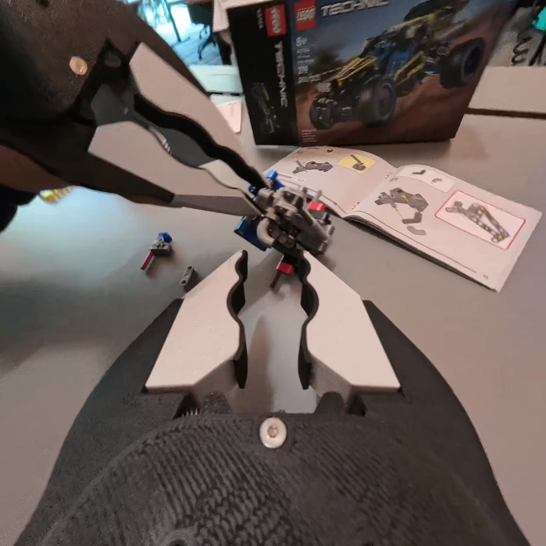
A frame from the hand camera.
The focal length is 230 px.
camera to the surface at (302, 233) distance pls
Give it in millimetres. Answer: roughly 179 mm
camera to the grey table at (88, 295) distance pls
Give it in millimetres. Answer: roughly 227 mm
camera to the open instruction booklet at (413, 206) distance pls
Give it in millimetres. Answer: roughly 219 mm
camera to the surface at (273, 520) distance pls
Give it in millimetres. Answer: roughly 39 mm
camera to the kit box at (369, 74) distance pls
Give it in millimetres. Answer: roughly 245 mm
